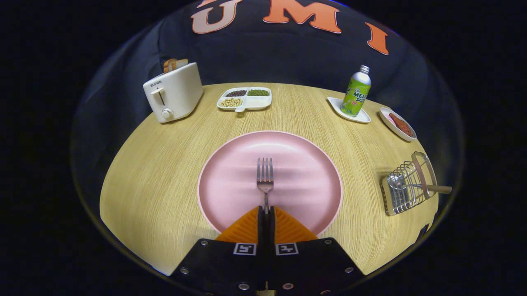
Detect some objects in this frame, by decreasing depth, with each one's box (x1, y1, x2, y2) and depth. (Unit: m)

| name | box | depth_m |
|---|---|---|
| white divided plate | [327, 97, 371, 123] | 0.326 |
| white divided plate | [217, 87, 272, 112] | 0.325 |
| green bottle | [340, 65, 371, 116] | 0.239 |
| white toaster | [143, 62, 203, 123] | 0.232 |
| pink plate | [198, 131, 343, 235] | 0.185 |

